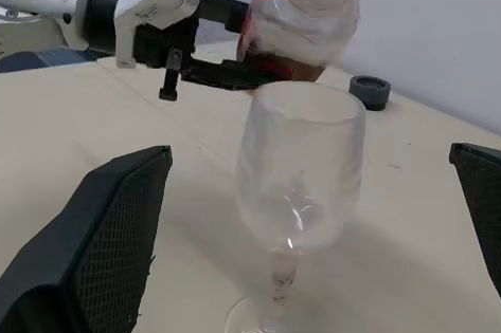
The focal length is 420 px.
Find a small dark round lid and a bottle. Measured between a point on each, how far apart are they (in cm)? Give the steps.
Small dark round lid: pixel (373, 90), depth: about 61.2 cm
Bottle: pixel (302, 18), depth: about 21.6 cm
Offset in the image plane: about 13.6 cm
Depth offset = 61.2 - 21.6 = 39.6 cm
Straight-line distance = sqrt(offset in the image plane^2 + depth offset^2) = sqrt(13.6^2 + 39.6^2) = 41.9 cm
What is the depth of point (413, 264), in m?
0.35
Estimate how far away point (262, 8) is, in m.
0.22
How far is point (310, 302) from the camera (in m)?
0.30
